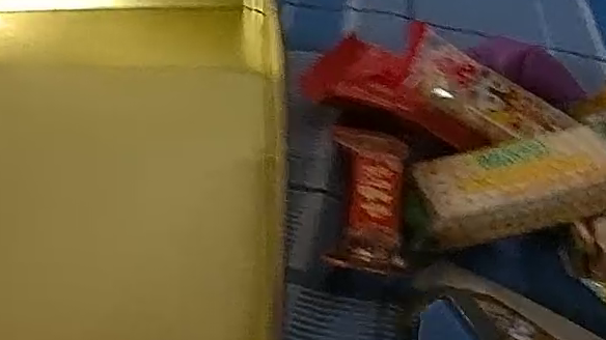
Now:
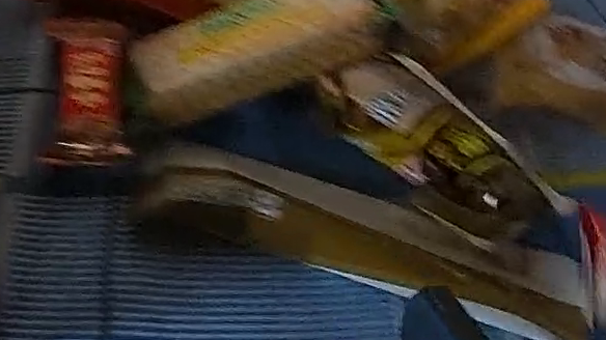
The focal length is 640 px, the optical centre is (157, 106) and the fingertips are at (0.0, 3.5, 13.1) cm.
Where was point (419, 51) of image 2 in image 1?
out of view
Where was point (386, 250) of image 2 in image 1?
out of view
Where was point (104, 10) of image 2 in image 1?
[386, 126]
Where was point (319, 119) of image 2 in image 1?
[567, 260]
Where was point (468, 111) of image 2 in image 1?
out of view
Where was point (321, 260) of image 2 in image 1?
out of view
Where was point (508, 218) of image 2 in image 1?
out of view
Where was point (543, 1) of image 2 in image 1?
out of view
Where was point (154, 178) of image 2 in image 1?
[426, 294]
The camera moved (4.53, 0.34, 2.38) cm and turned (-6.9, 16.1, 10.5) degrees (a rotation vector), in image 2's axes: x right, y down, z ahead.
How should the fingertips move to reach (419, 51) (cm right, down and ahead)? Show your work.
Same point in image 1: out of view, so can't triangulate
Depth ≈ 25.9 cm
Right of the camera ≈ 11.3 cm
Down from the camera ≈ -2.4 cm
Offset = (right, down, depth) - fingertips = (11.3, -2.4, 25.9) - (0.0, 3.5, 13.1) = (11.3, -5.9, 12.8) cm
Between the fingers? no
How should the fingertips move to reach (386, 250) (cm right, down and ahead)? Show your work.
Same point in image 1: out of view, so can't triangulate
Depth ≈ 19.5 cm
Right of the camera ≈ 7.5 cm
Down from the camera ≈ 4.7 cm
Offset = (right, down, depth) - fingertips = (7.5, 4.7, 19.5) - (0.0, 3.5, 13.1) = (7.5, 1.2, 6.4) cm
Between the fingers? no
